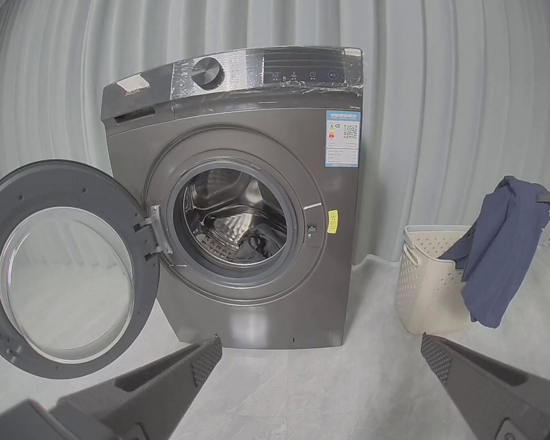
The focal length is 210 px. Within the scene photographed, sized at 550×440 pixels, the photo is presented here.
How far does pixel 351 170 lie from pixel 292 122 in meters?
0.15

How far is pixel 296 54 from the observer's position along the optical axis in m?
0.34

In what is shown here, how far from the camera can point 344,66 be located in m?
0.33

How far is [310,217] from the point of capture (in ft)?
1.53

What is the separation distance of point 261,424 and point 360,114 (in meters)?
0.80

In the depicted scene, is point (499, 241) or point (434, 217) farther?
point (434, 217)

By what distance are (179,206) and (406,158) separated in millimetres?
947

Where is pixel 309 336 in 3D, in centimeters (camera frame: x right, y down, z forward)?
(10.0, 37.3, 61.6)

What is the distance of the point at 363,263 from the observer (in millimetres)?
1092

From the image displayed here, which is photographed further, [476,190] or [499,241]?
[476,190]

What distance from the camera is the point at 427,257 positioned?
515mm

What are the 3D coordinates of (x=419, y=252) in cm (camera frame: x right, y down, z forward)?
(44.3, 9.9, 55.3)

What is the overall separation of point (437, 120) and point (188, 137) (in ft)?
3.44

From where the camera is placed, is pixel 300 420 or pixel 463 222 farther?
pixel 463 222

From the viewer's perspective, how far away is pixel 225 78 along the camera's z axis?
1.204ft

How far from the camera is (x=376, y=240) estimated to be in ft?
3.58

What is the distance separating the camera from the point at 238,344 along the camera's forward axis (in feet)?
2.19
